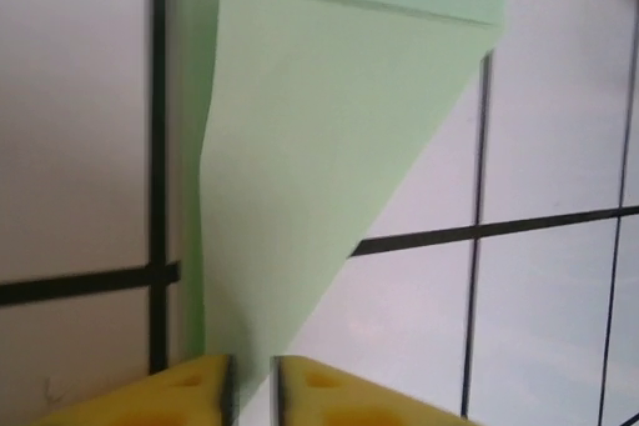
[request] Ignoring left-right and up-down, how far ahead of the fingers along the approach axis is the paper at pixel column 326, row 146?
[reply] 3.5 centimeters along the approach axis.
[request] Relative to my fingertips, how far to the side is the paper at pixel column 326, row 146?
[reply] Looks like 1.6 centimeters to the right.
